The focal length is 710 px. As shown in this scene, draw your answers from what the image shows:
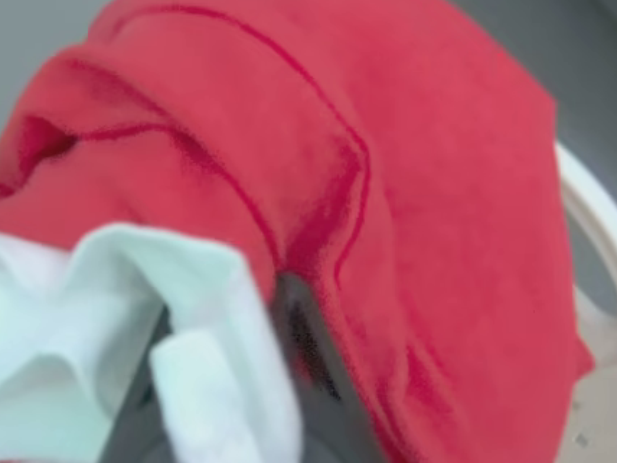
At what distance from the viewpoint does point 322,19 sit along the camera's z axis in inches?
4.62

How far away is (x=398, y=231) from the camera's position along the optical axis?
11.4 cm

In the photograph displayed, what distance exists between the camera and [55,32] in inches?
15.23

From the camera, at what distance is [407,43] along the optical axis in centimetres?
11.8

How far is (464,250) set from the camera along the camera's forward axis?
11.5 centimetres

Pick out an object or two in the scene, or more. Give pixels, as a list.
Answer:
- red garment (342, 179)
